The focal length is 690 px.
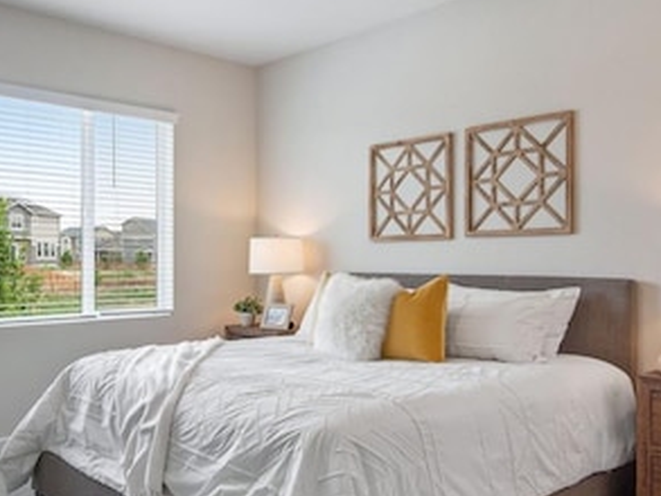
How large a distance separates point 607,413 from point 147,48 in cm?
357

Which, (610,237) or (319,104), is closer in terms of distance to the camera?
(610,237)

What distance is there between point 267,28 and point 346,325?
7.23ft

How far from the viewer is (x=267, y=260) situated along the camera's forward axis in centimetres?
470

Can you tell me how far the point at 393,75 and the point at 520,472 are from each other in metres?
2.71

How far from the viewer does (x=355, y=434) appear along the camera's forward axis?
1971 mm

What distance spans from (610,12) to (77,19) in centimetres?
301

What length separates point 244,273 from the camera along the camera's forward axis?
5.27 meters

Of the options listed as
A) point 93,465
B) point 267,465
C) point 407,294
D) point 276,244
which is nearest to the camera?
point 267,465

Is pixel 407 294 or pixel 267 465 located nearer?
pixel 267 465

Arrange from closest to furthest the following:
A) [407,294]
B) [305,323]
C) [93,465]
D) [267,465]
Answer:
[267,465]
[93,465]
[407,294]
[305,323]

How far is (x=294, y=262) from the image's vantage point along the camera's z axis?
4.72 metres

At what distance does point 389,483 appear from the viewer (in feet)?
6.46

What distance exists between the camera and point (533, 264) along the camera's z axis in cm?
375

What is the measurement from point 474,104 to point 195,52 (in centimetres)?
210

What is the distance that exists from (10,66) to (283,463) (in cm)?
316

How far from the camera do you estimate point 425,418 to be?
2200 mm

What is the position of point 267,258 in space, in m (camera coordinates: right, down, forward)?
(-0.44, 0.07, 4.70)

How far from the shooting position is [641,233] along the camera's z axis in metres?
3.37

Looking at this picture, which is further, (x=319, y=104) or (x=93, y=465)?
(x=319, y=104)

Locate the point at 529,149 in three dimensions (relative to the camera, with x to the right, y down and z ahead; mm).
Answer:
(1041, -516, 3775)

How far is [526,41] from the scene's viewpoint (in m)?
3.78

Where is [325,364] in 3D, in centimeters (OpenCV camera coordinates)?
(-3, 51, 303)
